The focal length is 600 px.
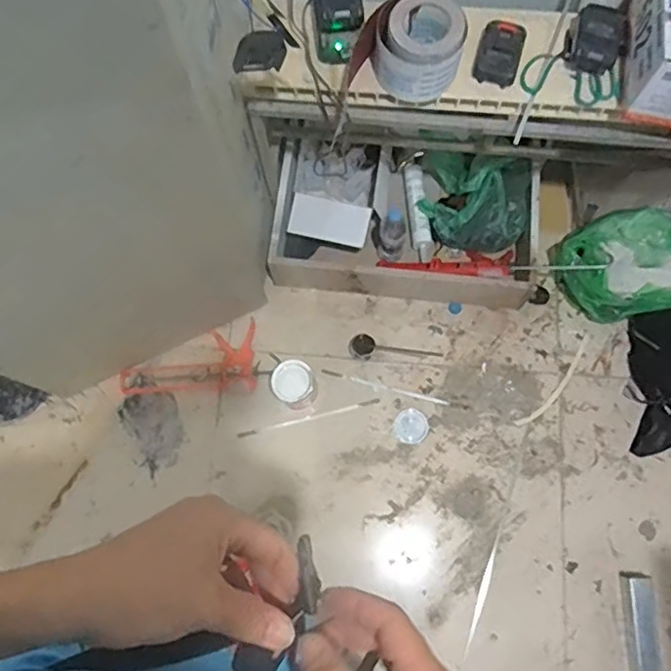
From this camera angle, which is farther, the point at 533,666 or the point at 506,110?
the point at 533,666

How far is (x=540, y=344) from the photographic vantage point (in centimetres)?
149.6

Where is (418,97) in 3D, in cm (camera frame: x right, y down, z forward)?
(15.1, -43.1, 107.5)

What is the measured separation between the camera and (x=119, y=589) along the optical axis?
309 millimetres

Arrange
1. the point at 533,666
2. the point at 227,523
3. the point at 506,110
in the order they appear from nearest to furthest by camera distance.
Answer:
the point at 227,523
the point at 506,110
the point at 533,666

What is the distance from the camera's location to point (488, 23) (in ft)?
3.565

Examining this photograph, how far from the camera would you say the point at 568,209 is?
1560 mm

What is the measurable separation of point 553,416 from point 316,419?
22.79 inches

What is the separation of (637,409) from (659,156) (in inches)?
25.12

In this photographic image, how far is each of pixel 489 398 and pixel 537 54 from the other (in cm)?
76.9

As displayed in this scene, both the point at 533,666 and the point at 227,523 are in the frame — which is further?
the point at 533,666

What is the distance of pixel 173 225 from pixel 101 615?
0.763m

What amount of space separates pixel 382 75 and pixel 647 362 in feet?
3.173

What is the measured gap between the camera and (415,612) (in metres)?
1.333

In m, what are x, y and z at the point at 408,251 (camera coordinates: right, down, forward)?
(0.187, -0.217, 1.535)

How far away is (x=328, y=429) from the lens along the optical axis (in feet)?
4.784

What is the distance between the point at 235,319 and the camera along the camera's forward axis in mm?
1521

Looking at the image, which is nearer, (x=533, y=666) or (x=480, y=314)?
(x=533, y=666)

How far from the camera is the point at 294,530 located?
1384 millimetres

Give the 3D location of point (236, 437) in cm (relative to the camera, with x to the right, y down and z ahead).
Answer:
(-24.2, 25.0, 147.1)

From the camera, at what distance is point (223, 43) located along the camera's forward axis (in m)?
0.955

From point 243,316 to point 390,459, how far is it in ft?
1.680

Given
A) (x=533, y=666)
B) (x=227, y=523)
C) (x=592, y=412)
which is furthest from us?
(x=592, y=412)
